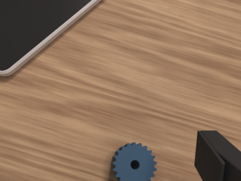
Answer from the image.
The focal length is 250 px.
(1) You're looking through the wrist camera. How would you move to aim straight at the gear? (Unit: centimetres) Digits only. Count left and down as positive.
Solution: [-2.6, 2.6]
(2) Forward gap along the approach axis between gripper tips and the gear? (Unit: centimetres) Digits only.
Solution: 2.7
